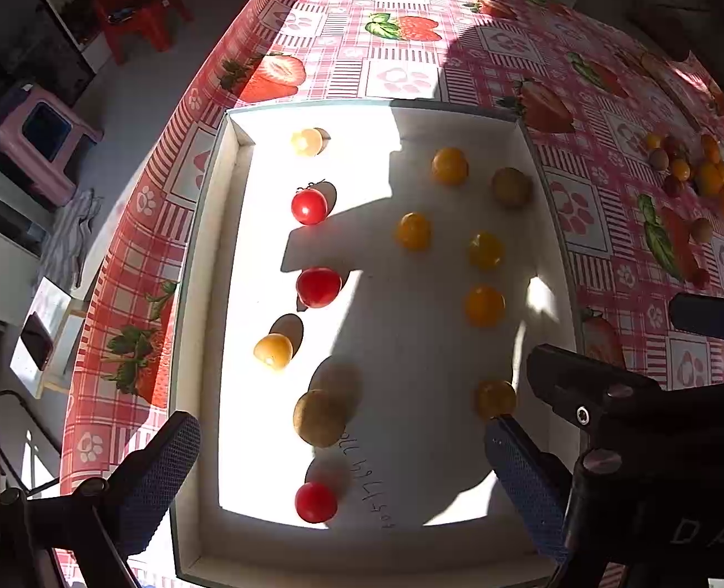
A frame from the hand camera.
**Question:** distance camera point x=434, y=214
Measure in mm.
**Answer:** ~210 millimetres

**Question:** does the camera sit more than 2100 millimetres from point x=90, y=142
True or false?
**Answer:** False

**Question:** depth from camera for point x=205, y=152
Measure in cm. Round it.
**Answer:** ~22 centimetres

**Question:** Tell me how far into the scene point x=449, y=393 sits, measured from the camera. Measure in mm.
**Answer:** ~175 millimetres

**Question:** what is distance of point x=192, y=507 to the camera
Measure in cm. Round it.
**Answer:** ~14 centimetres

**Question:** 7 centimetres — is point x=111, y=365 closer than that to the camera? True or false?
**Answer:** False

